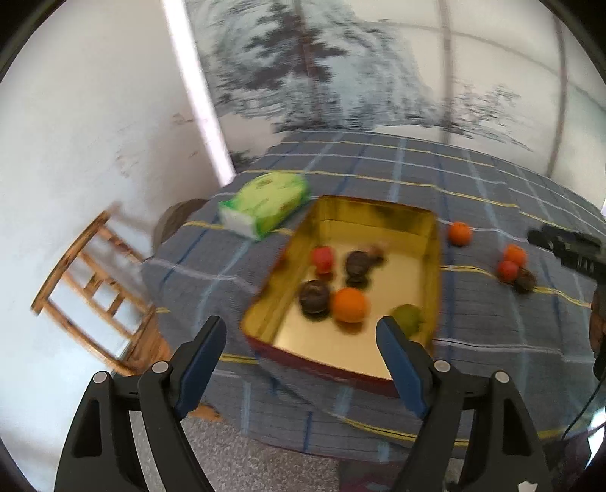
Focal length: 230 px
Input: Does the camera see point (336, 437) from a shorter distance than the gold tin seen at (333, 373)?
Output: No
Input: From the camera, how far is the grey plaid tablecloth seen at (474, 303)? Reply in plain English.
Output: Along the camera's viewing axis, the grey plaid tablecloth seen at (474, 303) is 0.226 meters out.
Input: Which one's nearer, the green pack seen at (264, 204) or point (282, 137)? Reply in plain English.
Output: From the camera's viewpoint, the closer of the green pack seen at (264, 204) and point (282, 137) is the green pack seen at (264, 204).
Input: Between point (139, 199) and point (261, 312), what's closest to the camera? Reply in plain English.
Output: Looking at point (139, 199) and point (261, 312), the camera sits closer to point (261, 312).
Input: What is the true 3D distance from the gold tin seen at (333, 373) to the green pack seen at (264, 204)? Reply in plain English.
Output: The vector from the gold tin seen at (333, 373) to the green pack seen at (264, 204) has a length of 0.259 meters.
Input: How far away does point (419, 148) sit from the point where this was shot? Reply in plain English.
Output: Point (419, 148) sits 0.563 meters from the camera.
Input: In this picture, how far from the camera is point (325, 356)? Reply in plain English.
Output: The camera is separated from point (325, 356) by 0.227 meters.
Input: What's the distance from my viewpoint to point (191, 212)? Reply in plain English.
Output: The z-distance from the camera to point (191, 212) is 0.963 meters.
